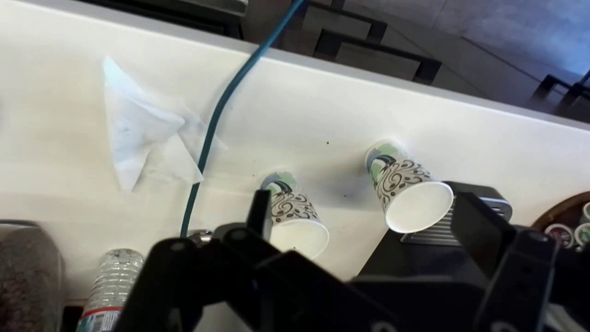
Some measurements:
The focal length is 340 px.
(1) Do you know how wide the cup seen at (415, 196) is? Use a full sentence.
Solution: To fit around the cup seen at (415, 196), the fingers should spread 7.5cm.
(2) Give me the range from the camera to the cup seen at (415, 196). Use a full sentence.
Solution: The range from the camera to the cup seen at (415, 196) is 41.1cm.
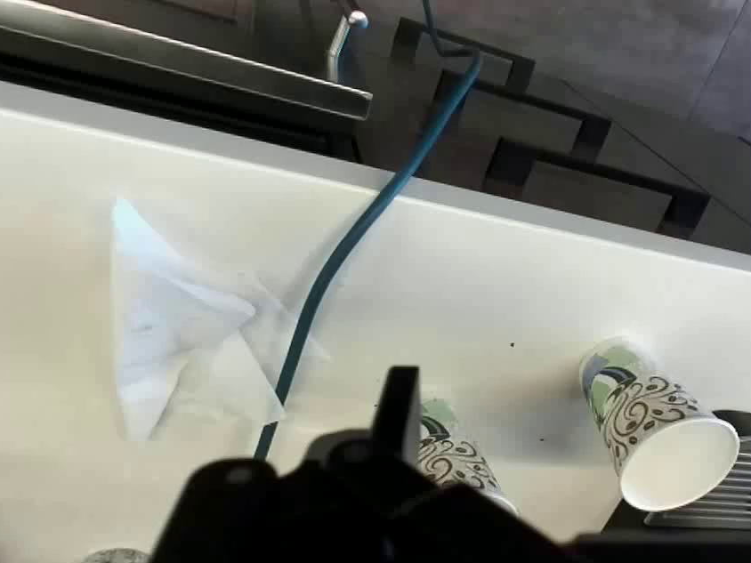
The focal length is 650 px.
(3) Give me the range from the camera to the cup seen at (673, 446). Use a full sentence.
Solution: The range from the camera to the cup seen at (673, 446) is 44.3cm.
